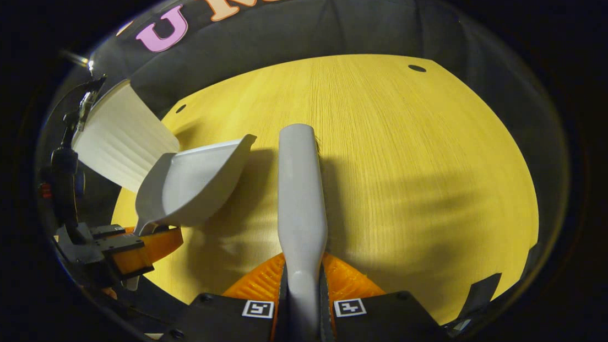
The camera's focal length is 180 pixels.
Taking 82 mm as the threshold, is pixel (221, 227) beyond it from the camera?
[A] No
[B] Yes
B
what depth is pixel (246, 315) at
[A] 490 mm
[B] 229 mm
[C] 50 mm
[D] 107 mm
C
which one closer to camera, pixel (414, 267) or pixel (380, 127)?
[A] pixel (380, 127)
[B] pixel (414, 267)
B
Say how far pixel (359, 165) is from pixel (414, 267).
[A] 29 mm
[B] 146 mm
[C] 50 mm
[D] 86 mm
B
Where along the depth axis is pixel (353, 235), counting from the camera?
[A] 106 mm
[B] 168 mm
B
At what distance from the camera does pixel (359, 165) appear?
[A] 212 mm
[B] 106 mm
[C] 424 mm
A
